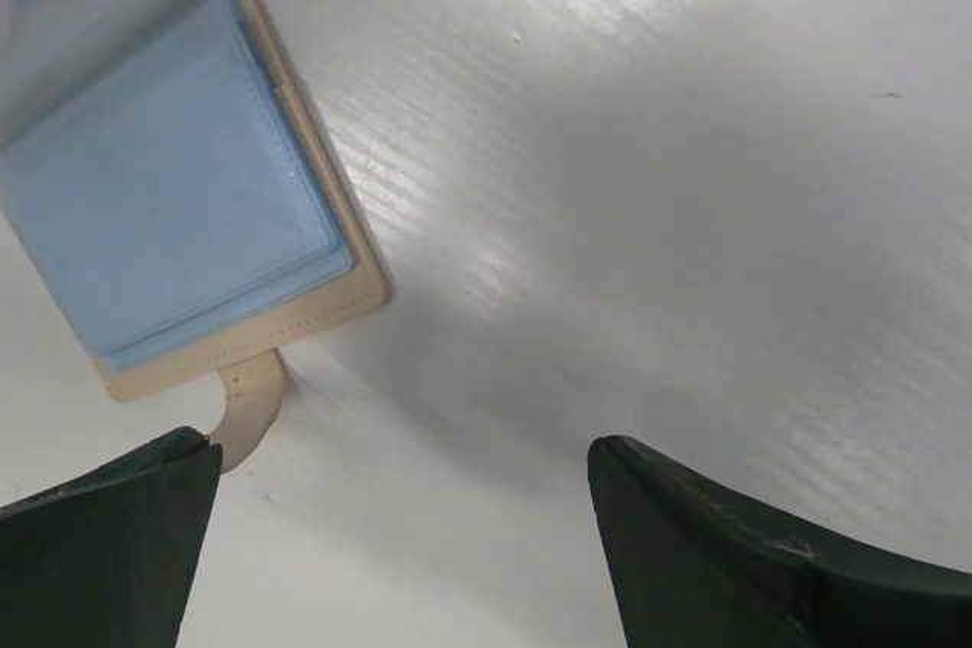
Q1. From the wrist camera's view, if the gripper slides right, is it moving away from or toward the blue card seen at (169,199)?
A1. away from

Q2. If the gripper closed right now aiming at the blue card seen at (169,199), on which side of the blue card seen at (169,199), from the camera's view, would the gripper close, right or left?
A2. right

